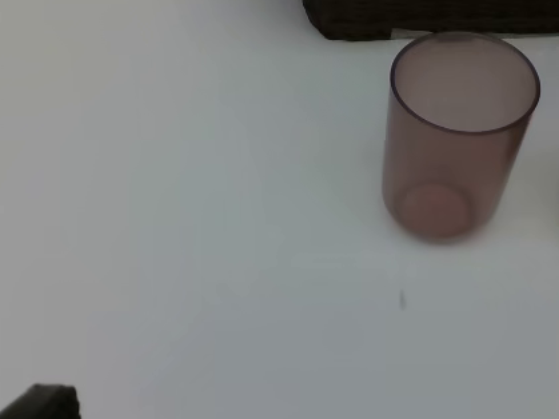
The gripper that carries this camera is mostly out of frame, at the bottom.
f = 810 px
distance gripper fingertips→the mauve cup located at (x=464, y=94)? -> 293 mm
